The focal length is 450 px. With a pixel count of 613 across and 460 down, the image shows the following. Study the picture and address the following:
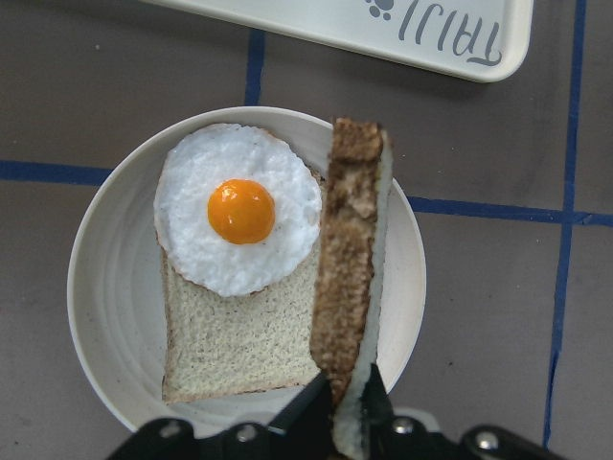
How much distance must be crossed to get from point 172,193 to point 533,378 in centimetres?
29.0

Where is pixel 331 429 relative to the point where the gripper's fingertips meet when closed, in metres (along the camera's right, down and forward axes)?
(-0.005, 0.002, -0.027)

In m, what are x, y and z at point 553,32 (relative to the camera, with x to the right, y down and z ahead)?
(0.180, -0.146, 0.326)

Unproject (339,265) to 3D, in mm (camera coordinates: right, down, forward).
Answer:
(9, 11, 133)

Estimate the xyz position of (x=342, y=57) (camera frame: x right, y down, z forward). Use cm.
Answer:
(2.1, -10.8, 28.0)

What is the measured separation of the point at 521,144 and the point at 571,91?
6.1cm

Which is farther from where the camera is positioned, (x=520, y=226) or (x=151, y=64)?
(x=520, y=226)

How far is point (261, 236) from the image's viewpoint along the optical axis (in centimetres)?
23.7

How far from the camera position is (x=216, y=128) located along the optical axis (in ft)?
0.78

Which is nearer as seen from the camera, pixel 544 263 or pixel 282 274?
pixel 282 274

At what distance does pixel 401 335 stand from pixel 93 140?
0.691 feet

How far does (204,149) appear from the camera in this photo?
0.23 m

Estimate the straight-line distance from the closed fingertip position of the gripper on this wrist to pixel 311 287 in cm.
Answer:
10.3

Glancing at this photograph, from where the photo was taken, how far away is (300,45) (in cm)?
27.3

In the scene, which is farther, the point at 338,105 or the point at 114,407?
the point at 338,105

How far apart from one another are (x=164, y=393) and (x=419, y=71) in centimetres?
25.1

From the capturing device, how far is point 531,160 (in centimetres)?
32.4

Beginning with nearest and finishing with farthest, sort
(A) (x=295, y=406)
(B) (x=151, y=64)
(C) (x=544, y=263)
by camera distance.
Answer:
(A) (x=295, y=406) → (B) (x=151, y=64) → (C) (x=544, y=263)

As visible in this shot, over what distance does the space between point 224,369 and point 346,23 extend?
220mm

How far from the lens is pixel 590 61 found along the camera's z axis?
13.26 inches

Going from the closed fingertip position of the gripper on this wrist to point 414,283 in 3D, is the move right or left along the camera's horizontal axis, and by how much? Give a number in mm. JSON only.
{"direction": "right", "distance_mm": 53}

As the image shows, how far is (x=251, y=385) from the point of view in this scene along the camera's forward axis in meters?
0.25

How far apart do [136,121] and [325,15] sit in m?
0.13

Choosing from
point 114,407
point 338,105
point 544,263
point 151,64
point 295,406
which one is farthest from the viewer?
point 544,263

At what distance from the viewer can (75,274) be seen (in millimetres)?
216

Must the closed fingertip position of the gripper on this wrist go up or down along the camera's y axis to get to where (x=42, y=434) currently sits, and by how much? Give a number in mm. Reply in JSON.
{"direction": "down", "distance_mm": 53}

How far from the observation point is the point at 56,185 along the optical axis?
0.24 metres
